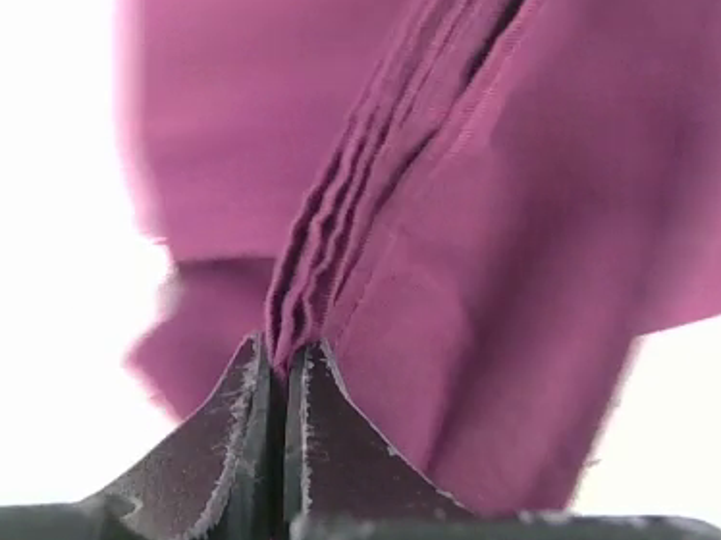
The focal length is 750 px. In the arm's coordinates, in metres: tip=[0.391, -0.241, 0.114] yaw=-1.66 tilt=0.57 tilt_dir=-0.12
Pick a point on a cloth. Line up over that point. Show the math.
Cloth: at (519, 128)
Going straight down, the gripper lands at: (295, 223)
Error right in the image ≈ 0.064 m
Error up in the image ≈ 0.032 m
Image right, in the arm's axes = (cos(yaw), sin(yaw)) = (cos(-1.66), sin(-1.66)) = (-0.089, -0.996)
Image up, in the arm's axes = (-sin(yaw), cos(yaw)) = (0.996, -0.089)
Move = error right * image right + error up * image up = 0.064 * (-0.089, -0.996) + 0.032 * (0.996, -0.089) = (0.026, -0.067) m
Goal = tip + move = (0.391, -0.241) + (0.026, -0.067) = (0.417, -0.308) m
Length of the move = sqrt(0.026^2 + (-0.067)^2) = 0.072 m
Lined up before the move (within 0.02 m)? 0.072 >= 0.02, so no
